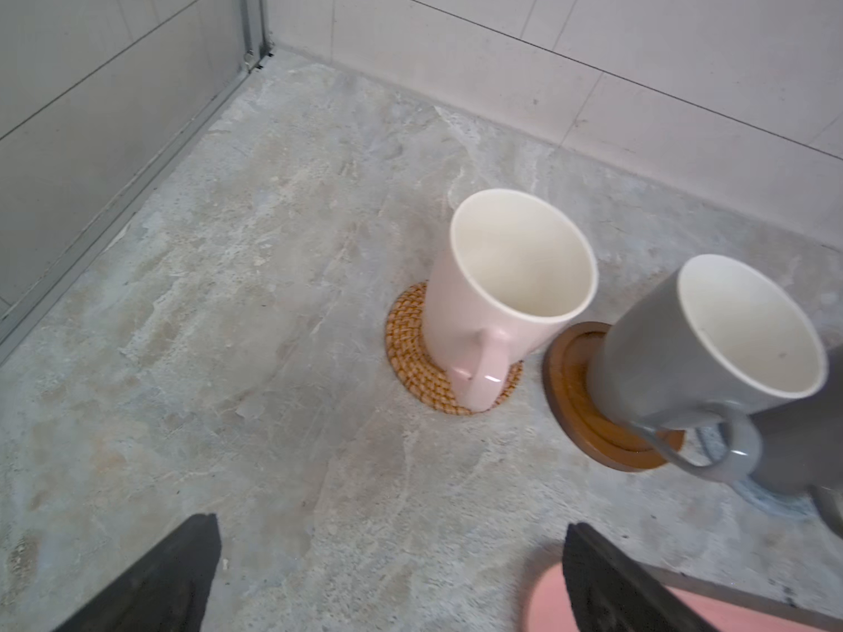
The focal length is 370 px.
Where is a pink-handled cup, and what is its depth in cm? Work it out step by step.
Location: (486, 321)
Endpoints: (444, 244), (545, 341)
Size in pixels = √((545 - 444)² + (341 - 244)²) = 140 px
Physical size ≈ 7.1 cm
Distance = focal length × physical size / size in pixels = 370 × 7.1 / 140 = 18.8 cm
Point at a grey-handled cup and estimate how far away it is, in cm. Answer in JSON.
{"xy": [713, 351], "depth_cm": 18.7}
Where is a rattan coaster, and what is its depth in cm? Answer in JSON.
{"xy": [423, 377], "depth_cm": 26.9}
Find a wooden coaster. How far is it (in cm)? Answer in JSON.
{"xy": [609, 442], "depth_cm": 26.7}
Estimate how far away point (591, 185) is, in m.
0.430
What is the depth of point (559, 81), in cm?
43.0
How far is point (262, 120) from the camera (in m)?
0.382
